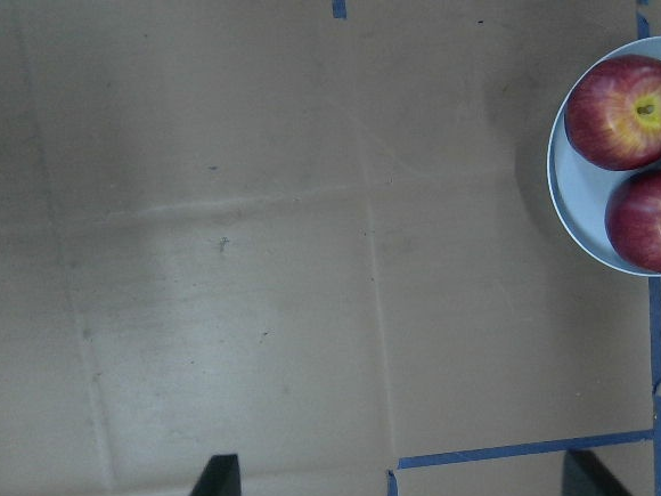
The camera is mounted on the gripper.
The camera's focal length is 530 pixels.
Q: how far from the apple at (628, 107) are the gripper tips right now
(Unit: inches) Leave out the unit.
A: 12.0
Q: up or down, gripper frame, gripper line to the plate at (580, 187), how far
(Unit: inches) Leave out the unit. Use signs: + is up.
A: 3.9
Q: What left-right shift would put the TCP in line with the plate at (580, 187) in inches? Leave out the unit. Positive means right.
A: 6.4
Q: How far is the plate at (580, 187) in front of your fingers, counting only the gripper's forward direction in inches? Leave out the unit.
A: 10.8
